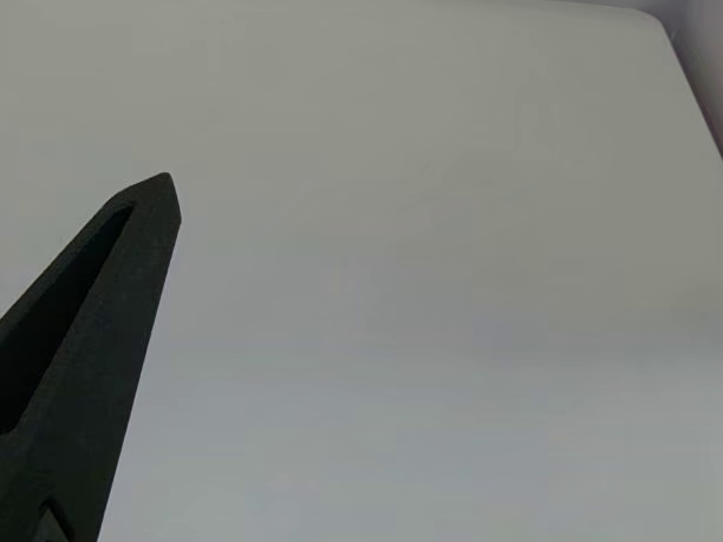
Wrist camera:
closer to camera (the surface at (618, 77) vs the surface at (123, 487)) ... The surface at (123, 487)
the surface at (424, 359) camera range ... 37.2 centimeters
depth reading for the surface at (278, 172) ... 47.0 centimeters
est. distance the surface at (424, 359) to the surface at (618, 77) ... 33.1 centimeters
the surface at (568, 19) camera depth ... 64.5 centimeters
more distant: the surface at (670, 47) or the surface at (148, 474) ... The surface at (670, 47)
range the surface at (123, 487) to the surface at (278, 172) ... 21.7 centimeters
